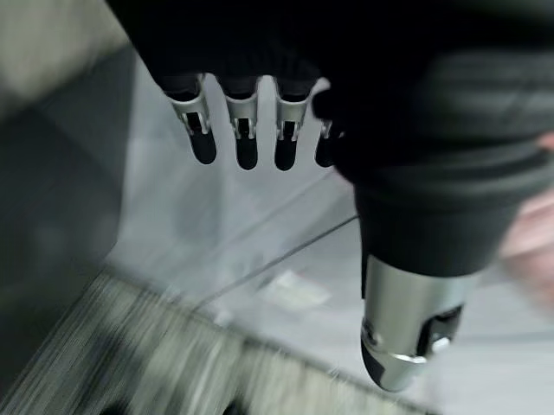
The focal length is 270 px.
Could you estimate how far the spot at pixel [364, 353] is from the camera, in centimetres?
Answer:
13.1 cm.
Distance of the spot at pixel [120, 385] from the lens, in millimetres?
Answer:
570 mm.
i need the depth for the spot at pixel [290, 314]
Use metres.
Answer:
0.535 m.
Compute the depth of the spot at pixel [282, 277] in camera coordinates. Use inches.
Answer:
16.5 in.
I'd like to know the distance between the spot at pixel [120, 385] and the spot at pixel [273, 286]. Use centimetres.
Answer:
41.4 cm.
